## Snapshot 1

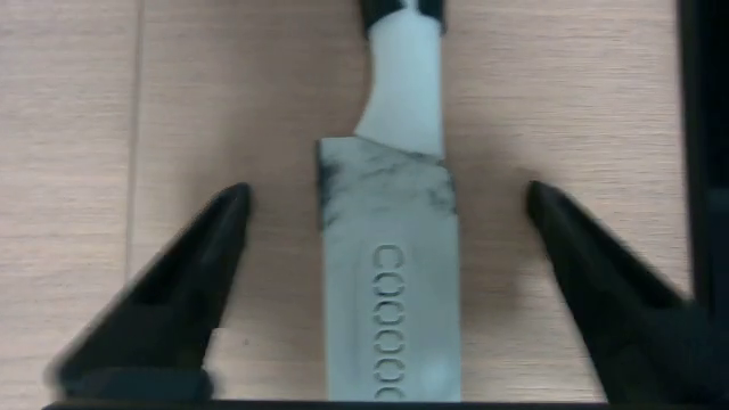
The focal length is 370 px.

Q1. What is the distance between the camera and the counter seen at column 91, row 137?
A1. 14.0 centimetres

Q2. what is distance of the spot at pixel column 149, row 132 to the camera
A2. 14.0 centimetres

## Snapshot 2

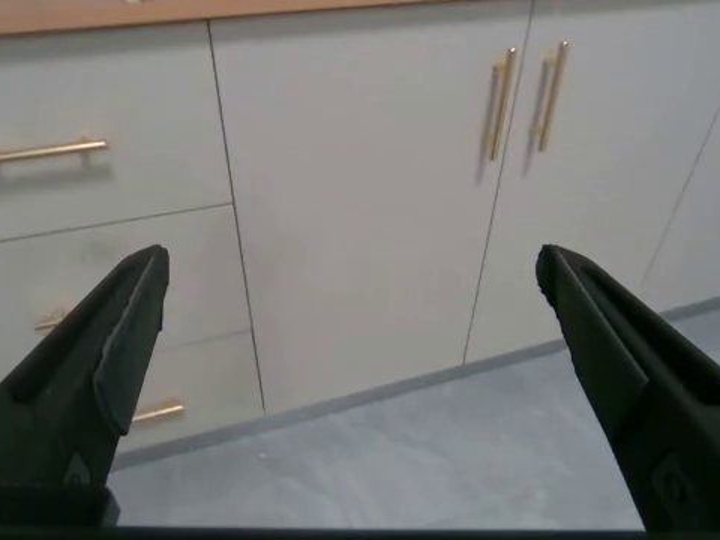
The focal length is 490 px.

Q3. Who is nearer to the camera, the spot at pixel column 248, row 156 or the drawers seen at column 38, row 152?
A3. The drawers seen at column 38, row 152

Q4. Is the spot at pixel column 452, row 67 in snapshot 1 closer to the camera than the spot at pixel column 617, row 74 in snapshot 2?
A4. Yes

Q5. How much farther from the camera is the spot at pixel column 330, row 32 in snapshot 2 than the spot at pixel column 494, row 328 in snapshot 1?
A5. 44.9 centimetres

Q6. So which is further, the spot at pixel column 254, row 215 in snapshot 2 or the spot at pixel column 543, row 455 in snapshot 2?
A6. The spot at pixel column 543, row 455 in snapshot 2

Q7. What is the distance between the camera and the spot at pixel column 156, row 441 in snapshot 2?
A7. 89.1 centimetres

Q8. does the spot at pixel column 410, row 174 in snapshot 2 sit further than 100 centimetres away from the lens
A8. No

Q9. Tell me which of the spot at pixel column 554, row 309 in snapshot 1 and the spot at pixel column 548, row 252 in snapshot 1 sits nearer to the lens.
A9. The spot at pixel column 548, row 252 in snapshot 1

